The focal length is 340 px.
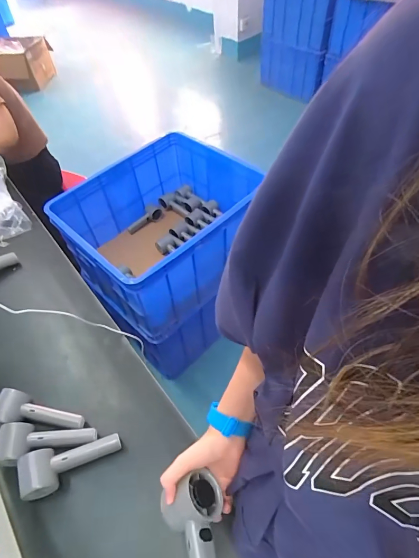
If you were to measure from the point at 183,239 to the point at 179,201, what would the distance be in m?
0.17

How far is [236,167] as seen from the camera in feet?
3.98

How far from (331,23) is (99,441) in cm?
249.3

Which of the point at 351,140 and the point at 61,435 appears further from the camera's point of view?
the point at 61,435

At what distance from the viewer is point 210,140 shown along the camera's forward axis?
2.47 metres

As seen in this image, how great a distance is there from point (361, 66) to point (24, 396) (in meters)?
0.65

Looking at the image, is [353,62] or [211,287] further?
[211,287]

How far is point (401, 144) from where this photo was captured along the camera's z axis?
0.14 metres

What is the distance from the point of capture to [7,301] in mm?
813

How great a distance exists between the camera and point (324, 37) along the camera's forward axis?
2.15 m

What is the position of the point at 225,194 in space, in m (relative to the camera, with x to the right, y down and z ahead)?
(0.060, -0.318, 1.305)

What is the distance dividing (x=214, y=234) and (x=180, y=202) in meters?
0.38

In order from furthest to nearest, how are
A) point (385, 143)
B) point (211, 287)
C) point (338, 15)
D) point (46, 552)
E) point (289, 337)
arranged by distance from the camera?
point (338, 15), point (211, 287), point (46, 552), point (289, 337), point (385, 143)

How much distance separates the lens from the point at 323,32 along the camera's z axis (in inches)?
84.02

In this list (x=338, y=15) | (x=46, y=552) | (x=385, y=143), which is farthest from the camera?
(x=338, y=15)

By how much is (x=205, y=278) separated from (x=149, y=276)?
289mm

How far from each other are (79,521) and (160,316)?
1.919ft

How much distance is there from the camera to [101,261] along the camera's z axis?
92.2 cm

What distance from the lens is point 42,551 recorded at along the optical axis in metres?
0.48

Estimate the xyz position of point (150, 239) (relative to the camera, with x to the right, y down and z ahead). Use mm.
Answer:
(-239, -156, 1361)

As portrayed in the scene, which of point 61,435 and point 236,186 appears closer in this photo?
point 61,435

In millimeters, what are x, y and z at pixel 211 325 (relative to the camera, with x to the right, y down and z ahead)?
(6, 174, 1264)

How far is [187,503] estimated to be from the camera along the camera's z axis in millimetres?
386
